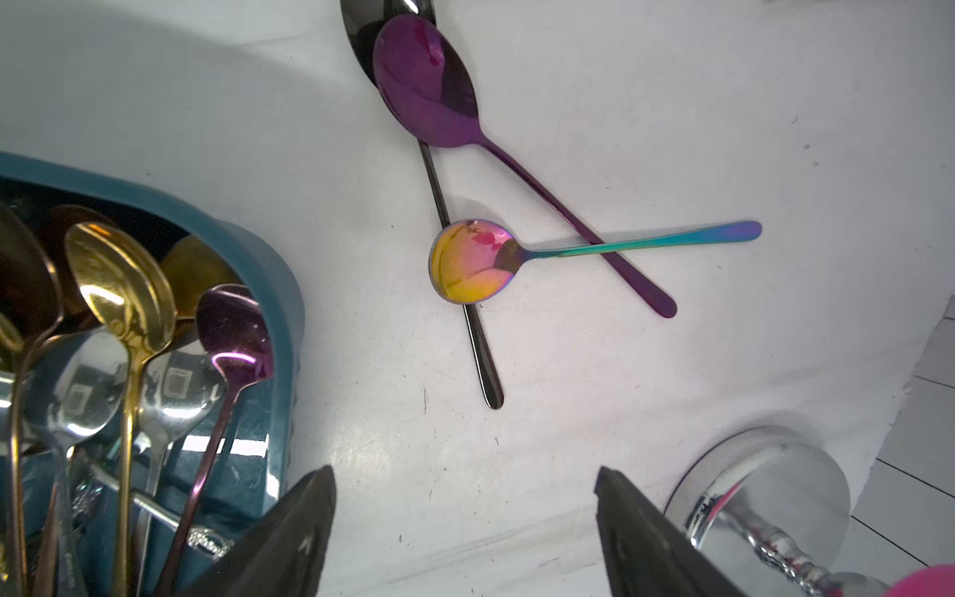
Query: From the end effector's own viewpoint, up or down to point at the gold spoon at <124, 284>? Reply in plain English.
Result: In the picture, up.
Query: How far is the purple spoon at <423, 79> from where the fingertips are? Reply in plain English.
Result: About 14.4 cm from the purple spoon at <423, 79>.
Query: Tell me the along-axis distance from the gripper's tips to the gold spoon at <124, 284>. Reply in plain English.
Result: 4.9 cm more.
Query: For alignment with the gold spoon at <124, 284>, is a rightward move of the end effector required?
Result: nope
